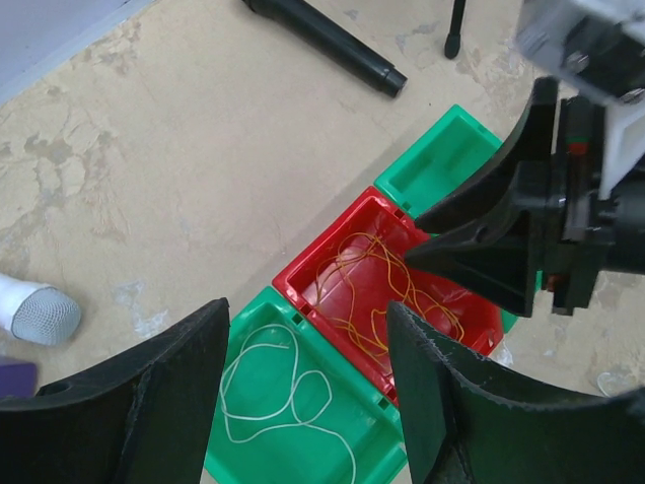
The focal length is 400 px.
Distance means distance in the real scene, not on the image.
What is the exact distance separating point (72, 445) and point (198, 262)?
33.8cm

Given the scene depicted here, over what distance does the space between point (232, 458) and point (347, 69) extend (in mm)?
406

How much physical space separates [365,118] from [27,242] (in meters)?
0.365

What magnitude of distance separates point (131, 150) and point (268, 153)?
14.1cm

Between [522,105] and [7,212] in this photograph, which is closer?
[7,212]

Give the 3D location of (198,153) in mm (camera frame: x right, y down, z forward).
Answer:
(-131, -93, 417)

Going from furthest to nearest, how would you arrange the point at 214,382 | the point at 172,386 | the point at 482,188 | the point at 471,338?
the point at 471,338, the point at 482,188, the point at 214,382, the point at 172,386

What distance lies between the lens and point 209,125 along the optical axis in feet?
1.405

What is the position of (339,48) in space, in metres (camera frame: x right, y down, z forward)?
(0.019, -0.216, 0.441)

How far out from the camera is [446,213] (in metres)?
0.246

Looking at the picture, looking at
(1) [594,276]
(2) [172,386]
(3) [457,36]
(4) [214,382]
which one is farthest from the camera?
(3) [457,36]

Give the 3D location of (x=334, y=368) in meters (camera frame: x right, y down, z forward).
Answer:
(0.009, 0.094, 0.292)

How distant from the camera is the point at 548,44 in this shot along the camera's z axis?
11.5cm

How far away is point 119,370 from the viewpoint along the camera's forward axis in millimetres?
83

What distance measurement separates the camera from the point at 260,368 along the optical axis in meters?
0.358

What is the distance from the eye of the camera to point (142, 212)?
0.394 m

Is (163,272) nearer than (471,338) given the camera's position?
No

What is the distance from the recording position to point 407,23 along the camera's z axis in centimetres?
49.3

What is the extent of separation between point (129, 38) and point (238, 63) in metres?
0.128

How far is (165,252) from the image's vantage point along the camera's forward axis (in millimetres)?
384

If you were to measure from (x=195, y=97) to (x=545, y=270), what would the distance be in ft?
1.295

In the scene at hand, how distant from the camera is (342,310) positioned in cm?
37.7

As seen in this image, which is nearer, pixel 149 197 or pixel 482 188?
pixel 482 188
